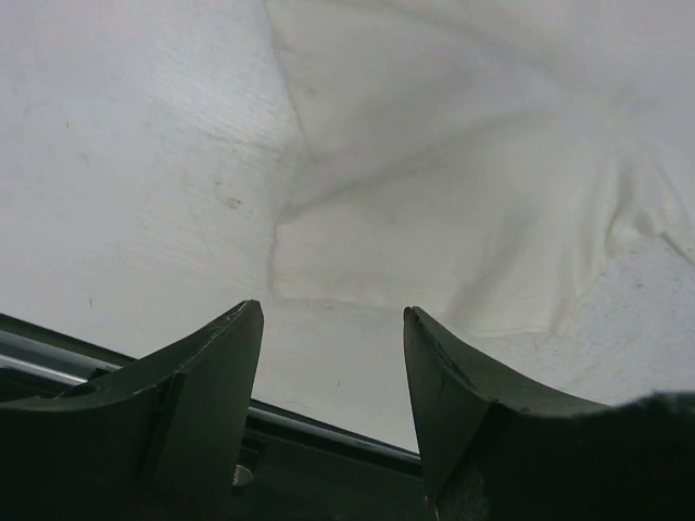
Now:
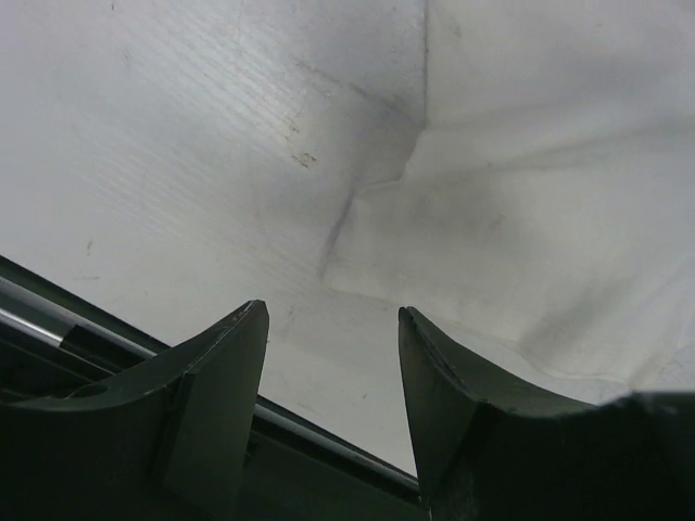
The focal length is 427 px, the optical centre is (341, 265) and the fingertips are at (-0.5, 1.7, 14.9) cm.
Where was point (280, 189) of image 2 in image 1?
[220, 229]
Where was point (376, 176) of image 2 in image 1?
[287, 205]
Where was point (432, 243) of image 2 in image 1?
[348, 247]
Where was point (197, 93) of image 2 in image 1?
[141, 172]
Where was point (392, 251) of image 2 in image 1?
[319, 259]
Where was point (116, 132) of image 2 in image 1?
[89, 211]
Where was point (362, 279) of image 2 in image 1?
[303, 286]
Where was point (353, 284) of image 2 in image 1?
[298, 292]
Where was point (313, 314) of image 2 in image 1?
[275, 322]
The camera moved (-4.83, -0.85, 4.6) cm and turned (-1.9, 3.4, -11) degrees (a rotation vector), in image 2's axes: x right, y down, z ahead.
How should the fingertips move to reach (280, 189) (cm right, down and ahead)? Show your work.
Match in image 1: (220, 229)
Lens distortion: small
With the camera's turn undone = (220, 229) rotated by (1.9, -3.4, 11) degrees = (202, 189)
Shift in x = 202 − 280 = -78 px
Pixels from centre = 202 − 341 = -139 px
Depth = (focal length × move right − pixels from centre × move ahead) ÷ shift = (427 × (-4.83) − (-139) × 4.6) ÷ (-78) = (-2062.41 − (-639.4)) ÷ (-78) = -1423.01 ÷ (-78) = 18.2 cm
Right of the camera = (x − centre x) × depth ÷ focal length = (280 − 341) × 18.2 ÷ 427 = -2.6 cm
Down from the camera = (y − centre y) × depth ÷ focal length = (189 − 265) × 18.2 ÷ 427 = -3.2 cm
Offset = (right, down, depth) − fingertips = (-2.6, -3.2, 18.2) − (-0.5, 1.7, 14.9) = (-2.1, -4.9, 3.3) cm
Between the fingers? no
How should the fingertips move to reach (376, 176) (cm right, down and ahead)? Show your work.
Match in image 1: (287, 205)
Lens distortion: small
With the camera's turn undone = (287, 205) rotated by (1.9, -3.4, 11) degrees = (275, 178)
Shift in x = 275 − 376 = -101 px
Pixels from centre = 275 − 341 = -66 px
Depth = (focal length × move right − pixels from centre × move ahead) ÷ shift = (427 × (-4.83) − (-66) × 4.6) ÷ (-101) = (-2062.41 − (-303.6)) ÷ (-101) = -1758.81 ÷ (-101) = 17.4 cm
Right of the camera = (x − centre x) × depth ÷ focal length = (376 − 341) × 17.4 ÷ 427 = 1.4 cm
Down from the camera = (y − centre y) × depth ÷ focal length = (176 − 265) × 17.4 ÷ 427 = -3.6 cm
Offset = (right, down, depth) − fingertips = (1.4, -3.6, 17.4) − (-0.5, 1.7, 14.9) = (1.9, -5.3, 2.5) cm
Between the fingers? no
